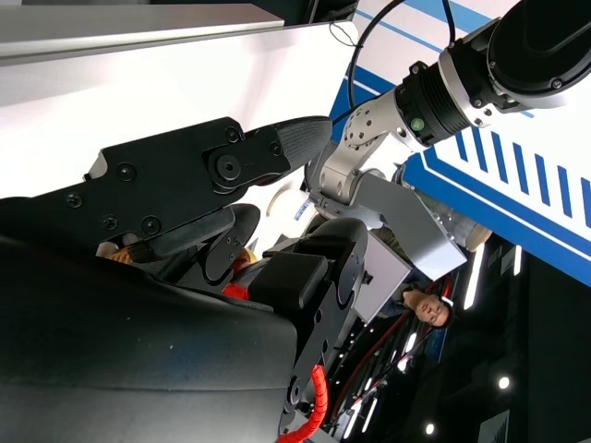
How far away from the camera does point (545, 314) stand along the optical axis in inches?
130.77

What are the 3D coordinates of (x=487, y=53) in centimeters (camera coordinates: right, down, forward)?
(14.2, -12.9, 27.1)

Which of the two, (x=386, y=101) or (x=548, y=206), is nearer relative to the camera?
(x=386, y=101)

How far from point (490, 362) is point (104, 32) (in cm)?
415.5

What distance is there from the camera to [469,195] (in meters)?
1.142

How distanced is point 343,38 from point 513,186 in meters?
0.785

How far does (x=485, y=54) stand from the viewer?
0.282 m

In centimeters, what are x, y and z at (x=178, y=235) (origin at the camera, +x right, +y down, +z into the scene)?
(-2.8, 0.3, 8.5)

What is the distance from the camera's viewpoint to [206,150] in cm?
8.6

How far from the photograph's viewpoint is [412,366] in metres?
4.468

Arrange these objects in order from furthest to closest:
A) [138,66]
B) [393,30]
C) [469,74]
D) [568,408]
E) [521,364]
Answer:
[521,364] → [568,408] → [393,30] → [469,74] → [138,66]

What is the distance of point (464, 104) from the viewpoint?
303 mm

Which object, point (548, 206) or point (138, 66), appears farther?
point (548, 206)

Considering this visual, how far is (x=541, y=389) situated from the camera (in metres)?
2.855

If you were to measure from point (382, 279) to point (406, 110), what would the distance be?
141.4 centimetres

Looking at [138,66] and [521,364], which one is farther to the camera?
[521,364]

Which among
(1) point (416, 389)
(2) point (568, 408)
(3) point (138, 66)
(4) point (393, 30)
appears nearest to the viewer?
(3) point (138, 66)

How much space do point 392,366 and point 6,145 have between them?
4893 mm

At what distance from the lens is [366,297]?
1731 mm

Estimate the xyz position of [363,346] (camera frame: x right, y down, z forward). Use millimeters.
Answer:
(912, 1711, 5083)

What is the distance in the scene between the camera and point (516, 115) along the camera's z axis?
0.962 m

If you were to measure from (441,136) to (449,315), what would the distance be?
1.696 m

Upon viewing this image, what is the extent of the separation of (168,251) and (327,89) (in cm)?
58.4
